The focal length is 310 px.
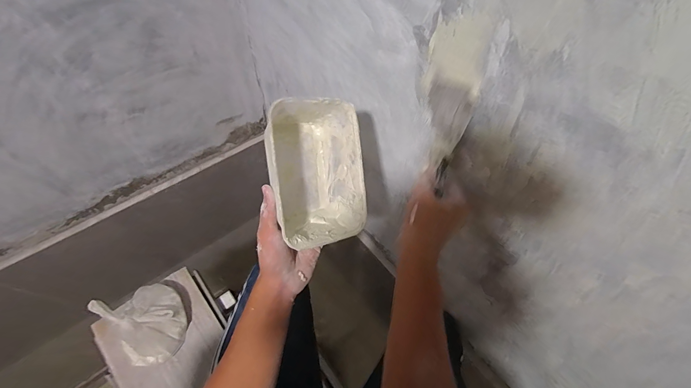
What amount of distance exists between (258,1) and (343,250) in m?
1.29

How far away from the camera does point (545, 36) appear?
0.852ft

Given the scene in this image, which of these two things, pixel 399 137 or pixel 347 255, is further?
pixel 347 255

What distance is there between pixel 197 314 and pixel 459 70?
2.268ft

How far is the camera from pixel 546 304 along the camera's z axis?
43.8 cm

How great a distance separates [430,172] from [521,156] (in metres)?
0.11

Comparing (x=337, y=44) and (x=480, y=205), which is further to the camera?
(x=337, y=44)

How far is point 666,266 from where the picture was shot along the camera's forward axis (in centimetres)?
28.5

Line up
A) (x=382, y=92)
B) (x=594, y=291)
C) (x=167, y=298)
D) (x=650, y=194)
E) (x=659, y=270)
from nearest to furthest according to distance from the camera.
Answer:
1. (x=650, y=194)
2. (x=659, y=270)
3. (x=594, y=291)
4. (x=382, y=92)
5. (x=167, y=298)

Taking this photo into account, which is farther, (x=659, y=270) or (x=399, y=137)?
(x=399, y=137)

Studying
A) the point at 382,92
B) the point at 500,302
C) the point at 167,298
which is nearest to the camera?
the point at 382,92

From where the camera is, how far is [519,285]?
1.516ft

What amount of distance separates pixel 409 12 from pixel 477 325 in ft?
1.93

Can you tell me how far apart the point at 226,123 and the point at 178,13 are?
1.048 feet

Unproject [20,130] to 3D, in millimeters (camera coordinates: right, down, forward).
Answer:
(-629, -123, 592)

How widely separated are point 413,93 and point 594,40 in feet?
0.68

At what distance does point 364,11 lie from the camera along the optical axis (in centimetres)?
40.1

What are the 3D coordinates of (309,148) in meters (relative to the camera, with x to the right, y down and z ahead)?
(-0.050, -0.064, 0.428)

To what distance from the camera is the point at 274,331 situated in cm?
38.8

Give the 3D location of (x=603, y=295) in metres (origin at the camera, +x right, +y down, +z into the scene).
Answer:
(0.299, 0.117, 0.354)

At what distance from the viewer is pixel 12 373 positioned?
3.583 ft

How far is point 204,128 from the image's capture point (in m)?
0.85

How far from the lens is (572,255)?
1.177ft
